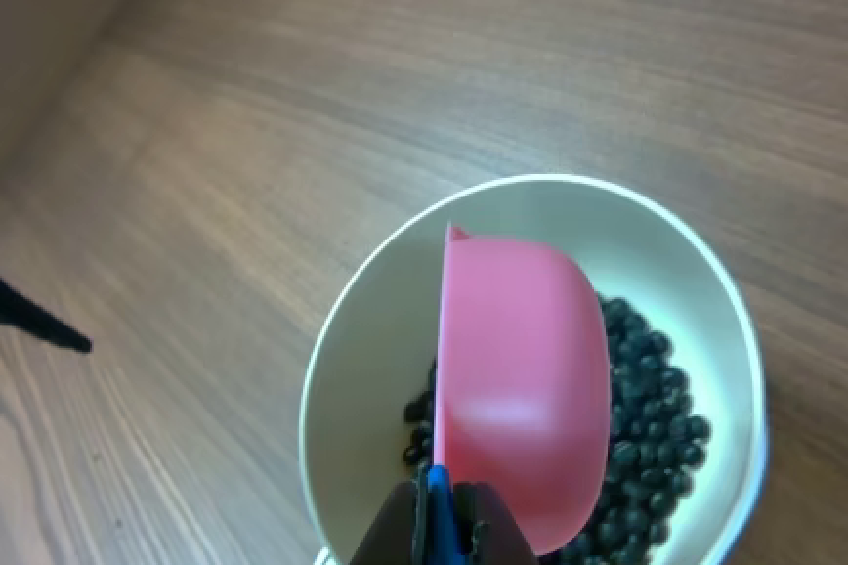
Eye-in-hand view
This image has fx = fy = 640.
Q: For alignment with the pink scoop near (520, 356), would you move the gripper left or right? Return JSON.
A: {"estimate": "right"}
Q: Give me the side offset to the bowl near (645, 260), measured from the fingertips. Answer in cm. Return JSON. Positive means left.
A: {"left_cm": -7.5}
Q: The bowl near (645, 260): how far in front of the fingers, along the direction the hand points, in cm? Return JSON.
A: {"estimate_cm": 15.3}
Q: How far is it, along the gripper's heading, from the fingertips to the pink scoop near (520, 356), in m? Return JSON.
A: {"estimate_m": 0.034}
